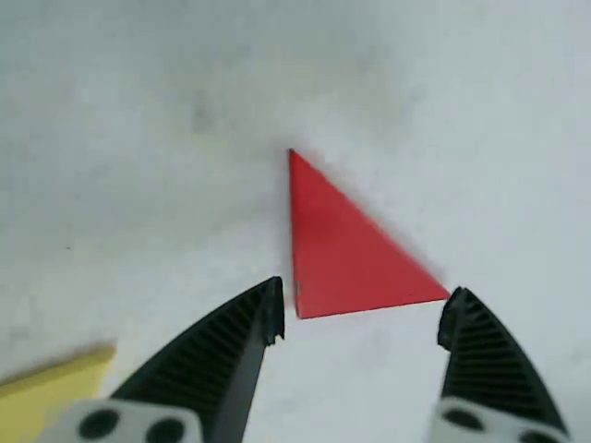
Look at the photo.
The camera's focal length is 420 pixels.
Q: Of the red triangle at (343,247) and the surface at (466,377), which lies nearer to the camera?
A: The surface at (466,377)
